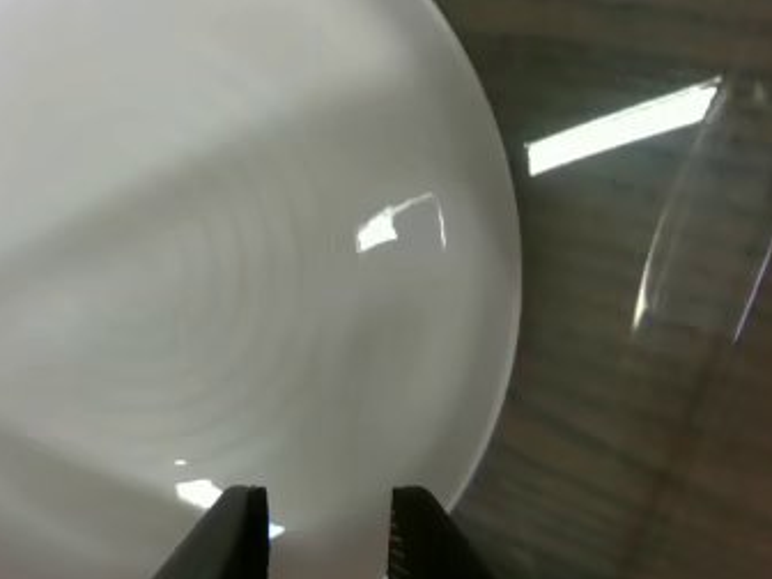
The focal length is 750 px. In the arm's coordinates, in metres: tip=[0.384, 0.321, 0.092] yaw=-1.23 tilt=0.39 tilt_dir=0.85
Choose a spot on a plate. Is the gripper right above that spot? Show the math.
Plate: pixel (141, 240)
Where the gripper would land: (387, 371)
Gap right in the image: about -0.063 m
Gap up in the image: about 0.031 m
Image right, in the arm's axes = (cos(yaw), sin(yaw)) = (cos(-1.23), sin(-1.23)) = (0.334, -0.942)
Image up, in the arm's axes = (-sin(yaw), cos(yaw)) = (0.942, 0.334)
Move = gap right * image right + gap up * image up = -0.063 * (0.334, -0.942) + 0.031 * (0.942, 0.334) = (0.008, 0.070) m
New position = tip + move = (0.384, 0.321) + (0.008, 0.070) = (0.392, 0.391) m
Length of the move = sqrt(0.008^2 + 0.070^2) = 0.070 m
Lined up (within 0.02 m)? 0.070 >= 0.02, so no
